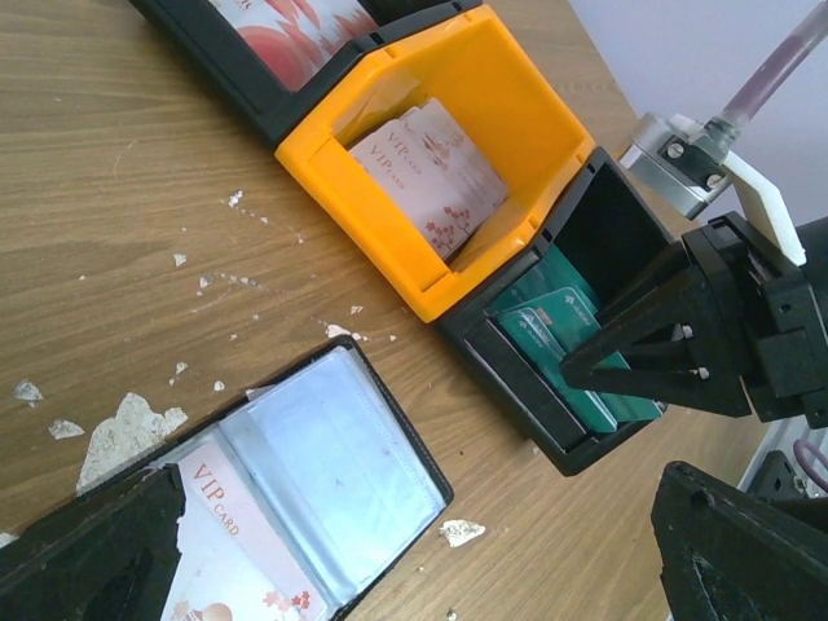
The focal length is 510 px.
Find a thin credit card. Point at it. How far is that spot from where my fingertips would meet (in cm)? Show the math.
Where the fingertips would meet: pixel (416, 497), depth ≈ 9.5 cm
Thin credit card: pixel (524, 329), depth ≈ 27.3 cm
Forward = object depth - fingertip depth = 27.3 - 9.5 = 17.8 cm
Right of the fingertips ≈ 6.0 cm
Down from the fingertips ≈ -2.7 cm
Total distance = sqrt(forward^2 + right^2 + down^2) = sqrt(17.8^2 + 6.0^2 + (-2.7)^2) = 19.0 cm
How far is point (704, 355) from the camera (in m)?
0.212
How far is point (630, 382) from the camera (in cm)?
23.7
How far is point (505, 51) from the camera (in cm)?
32.8
